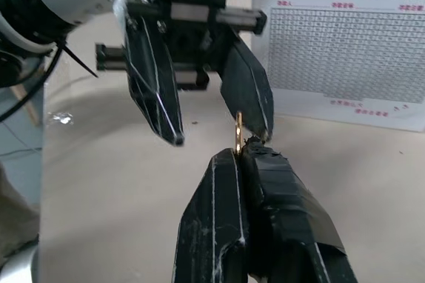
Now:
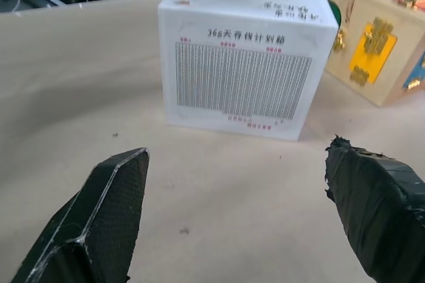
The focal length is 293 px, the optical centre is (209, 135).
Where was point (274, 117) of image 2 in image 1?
[394, 101]
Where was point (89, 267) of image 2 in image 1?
on the gripper
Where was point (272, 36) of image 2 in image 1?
out of view
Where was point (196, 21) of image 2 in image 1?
out of view
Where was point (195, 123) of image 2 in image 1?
[287, 108]
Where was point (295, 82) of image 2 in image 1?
out of view
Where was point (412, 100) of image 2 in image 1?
out of view
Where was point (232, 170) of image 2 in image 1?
[338, 168]
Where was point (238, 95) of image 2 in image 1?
[347, 73]
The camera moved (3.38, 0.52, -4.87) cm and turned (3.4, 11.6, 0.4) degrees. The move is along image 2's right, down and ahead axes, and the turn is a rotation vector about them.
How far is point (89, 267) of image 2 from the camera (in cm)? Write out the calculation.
Match in image 1: it moves with the camera, so can't triangulate
Estimated depth ≈ 6.0 cm
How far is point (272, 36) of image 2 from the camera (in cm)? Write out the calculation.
Match in image 1: out of view, so can't triangulate
Estimated depth ≈ 26.8 cm
